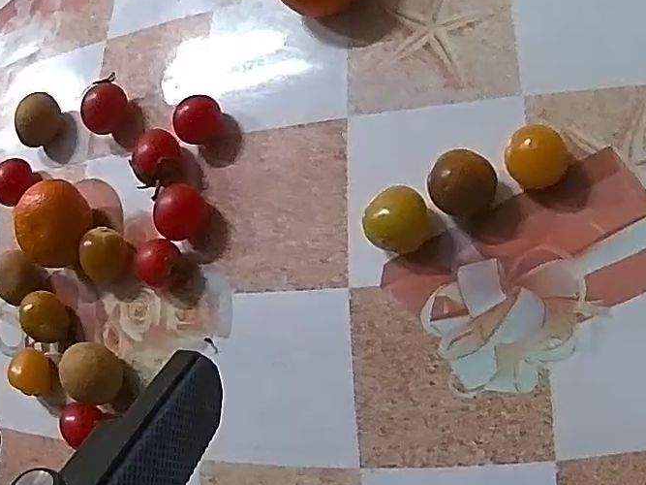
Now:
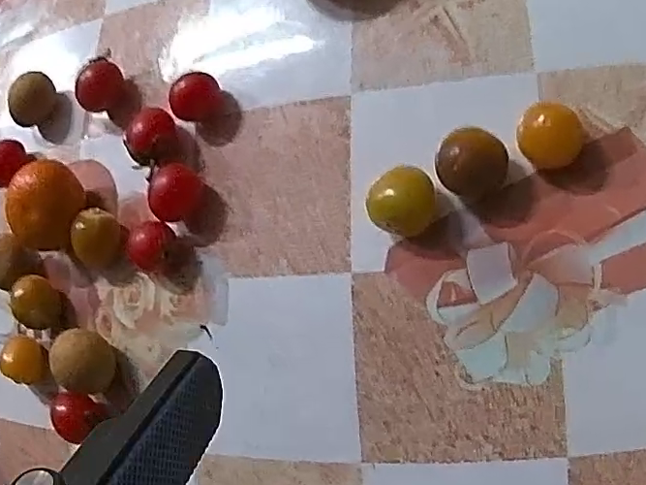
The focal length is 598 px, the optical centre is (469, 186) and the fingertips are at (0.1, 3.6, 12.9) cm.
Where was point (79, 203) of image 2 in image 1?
[87, 221]
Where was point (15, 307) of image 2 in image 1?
[24, 322]
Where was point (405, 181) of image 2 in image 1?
[399, 201]
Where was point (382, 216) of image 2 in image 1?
[378, 234]
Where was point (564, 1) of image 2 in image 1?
[550, 25]
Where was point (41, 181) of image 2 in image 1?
[49, 200]
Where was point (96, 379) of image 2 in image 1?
[104, 391]
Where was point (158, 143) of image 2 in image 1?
[163, 163]
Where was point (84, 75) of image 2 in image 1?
[89, 96]
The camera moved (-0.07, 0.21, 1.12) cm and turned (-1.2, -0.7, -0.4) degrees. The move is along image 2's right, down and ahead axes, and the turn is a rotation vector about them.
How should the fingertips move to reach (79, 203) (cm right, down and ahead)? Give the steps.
In image 1: (87, 221)
Lens distortion: large, but it mostly cancels out here
Corrected for the turn = (87, 221) rotated by (1.2, 0.7, 0.4) degrees = (97, 206)
Shift in x = 97 - 79 = 18 px
Pixels from centre = 97 - 469 = -372 px
Depth = (focal length * move right - pixels from centre * move ahead) / shift = (598 * (-0.07) - (-372) * 1.12) / 18 = (-41.86 - (-416.64)) / 18 = 374.78 / 18 = 20.8 cm
Right of the camera ~ -16.0 cm
Down from the camera ~ 0.7 cm
Offset = (right, down, depth) - fingertips = (-16.0, 0.7, 20.8) - (0.1, 3.6, 12.9) = (-16.1, -2.9, 7.9) cm
Between the fingers? no
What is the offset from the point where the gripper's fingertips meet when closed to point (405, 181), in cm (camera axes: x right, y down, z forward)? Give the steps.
In image 1: (399, 201)
Lens distortion: small
Corrected for the turn = (399, 201) rotated by (1.2, 0.7, 0.4) degrees = (406, 188)
Shift in y = 188 - 181 = 7 px, too small to triangulate
Depth by eye ~ 18.0 cm
Right of the camera = (x - centre x) * depth / focal length = (405 - 469) * 18.0 / 598 = -1.9 cm
Down from the camera = (y - centre y) * depth / focal length = (181 - 186) * 18.0 / 598 = -0.2 cm
Offset = (right, down, depth) - fingertips = (-1.9, -0.2, 18.0) - (0.1, 3.6, 12.9) = (-2.0, -3.8, 5.1) cm
Between the fingers? no
